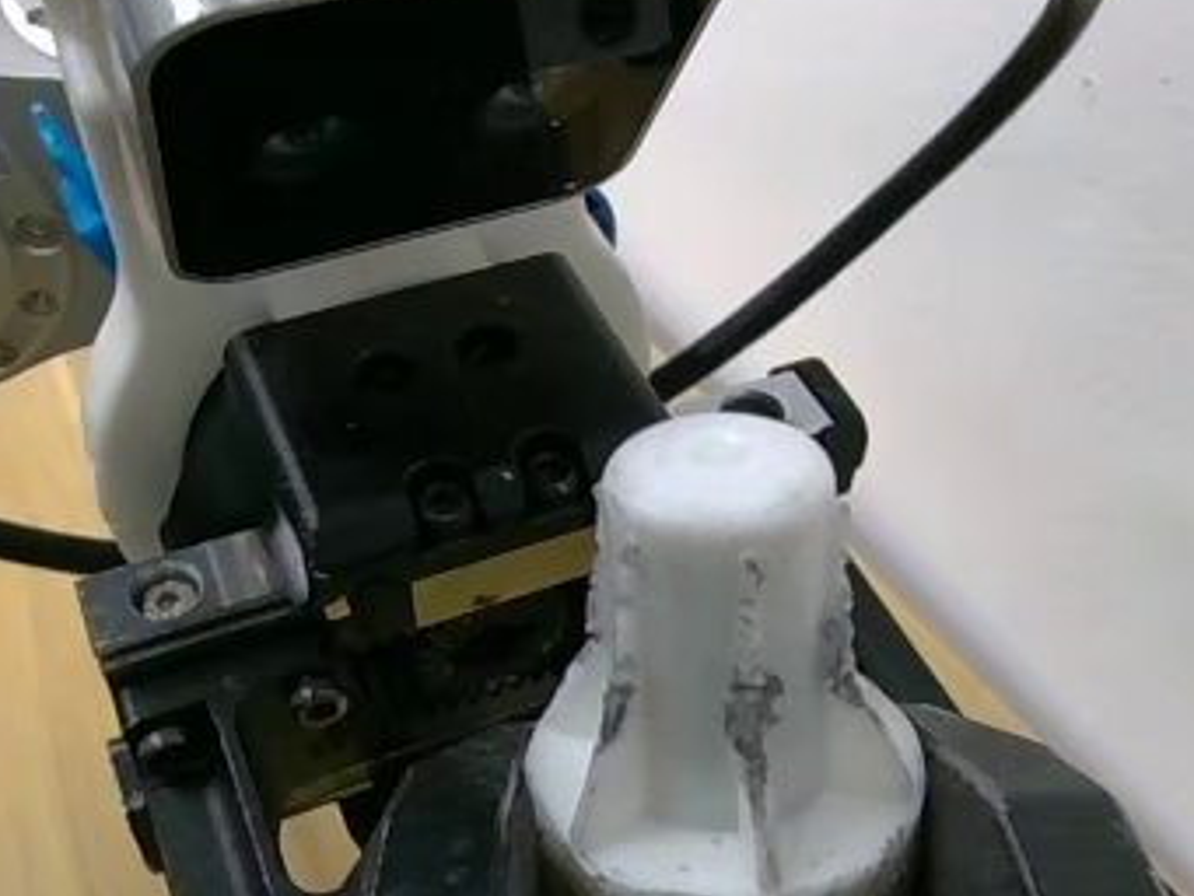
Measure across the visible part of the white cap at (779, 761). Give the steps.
Real span ≈ 2.5 cm
Edges: (526, 761), (919, 761)
Span in the image = 919 - 526 = 393 px
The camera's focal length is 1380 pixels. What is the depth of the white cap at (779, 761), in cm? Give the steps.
Distance from the camera = focal length · real span / span in the image = 1380 · 2.5 / 393 = 8.8 cm
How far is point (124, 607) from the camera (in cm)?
12.7
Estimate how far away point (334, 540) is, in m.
0.124
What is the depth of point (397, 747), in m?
0.137
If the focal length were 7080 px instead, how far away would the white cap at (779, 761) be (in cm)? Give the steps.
Distance from the camera = focal length · real span / span in the image = 7080 · 2.5 / 393 = 45.0 cm
